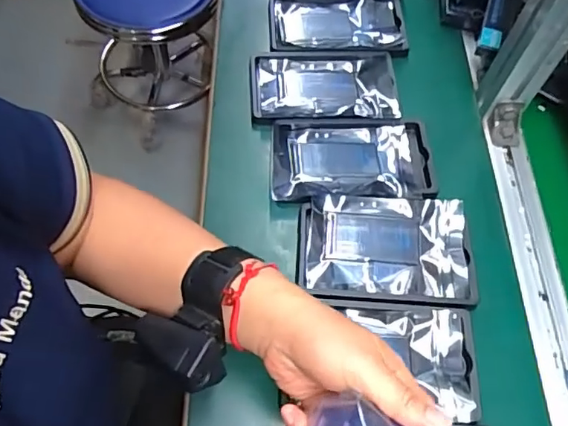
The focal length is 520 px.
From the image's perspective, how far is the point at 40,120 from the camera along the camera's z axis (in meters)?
0.367

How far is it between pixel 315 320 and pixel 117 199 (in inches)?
7.19

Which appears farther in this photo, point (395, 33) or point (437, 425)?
point (395, 33)

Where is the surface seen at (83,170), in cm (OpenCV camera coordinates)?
(-14.6, -3.1, 38.0)

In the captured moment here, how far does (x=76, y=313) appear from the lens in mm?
307

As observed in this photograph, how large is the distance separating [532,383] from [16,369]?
417 mm

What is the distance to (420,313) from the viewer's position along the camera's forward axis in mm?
451

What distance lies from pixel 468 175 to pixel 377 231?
0.156m

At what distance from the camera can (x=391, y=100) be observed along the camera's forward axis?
0.552 metres

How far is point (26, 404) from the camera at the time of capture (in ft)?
0.855

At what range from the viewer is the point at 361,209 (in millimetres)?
496

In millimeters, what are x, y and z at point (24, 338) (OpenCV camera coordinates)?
(-132, 64, 266)

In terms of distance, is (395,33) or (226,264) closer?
(226,264)

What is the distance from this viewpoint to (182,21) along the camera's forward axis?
1.062 meters

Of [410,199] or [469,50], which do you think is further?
[469,50]

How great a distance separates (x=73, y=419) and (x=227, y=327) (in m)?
0.108

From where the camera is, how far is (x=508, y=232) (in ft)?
1.709

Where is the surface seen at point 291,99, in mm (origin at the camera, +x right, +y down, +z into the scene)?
(8, -121, 556)

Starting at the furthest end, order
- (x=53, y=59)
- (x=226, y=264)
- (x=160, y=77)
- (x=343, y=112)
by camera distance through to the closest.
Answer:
(x=53, y=59)
(x=160, y=77)
(x=343, y=112)
(x=226, y=264)

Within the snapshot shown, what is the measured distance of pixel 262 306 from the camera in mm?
335

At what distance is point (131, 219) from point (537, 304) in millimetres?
368

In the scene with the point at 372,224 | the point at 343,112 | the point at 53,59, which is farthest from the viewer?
the point at 53,59

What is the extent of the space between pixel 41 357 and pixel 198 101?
110.9 cm
